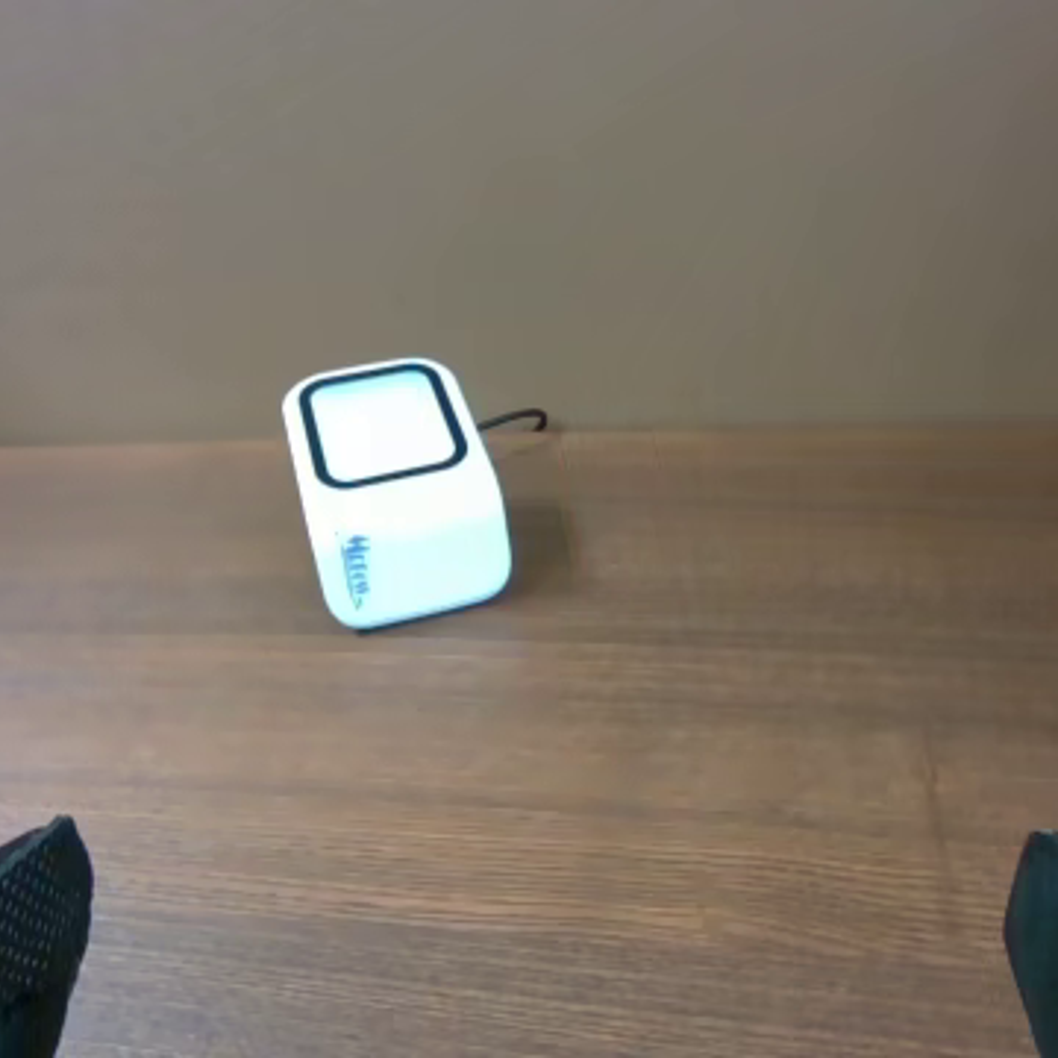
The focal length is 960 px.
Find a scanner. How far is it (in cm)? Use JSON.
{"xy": [398, 495], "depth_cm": 42.9}
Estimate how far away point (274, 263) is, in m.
0.602
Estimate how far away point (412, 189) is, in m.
0.566
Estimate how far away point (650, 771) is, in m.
0.348
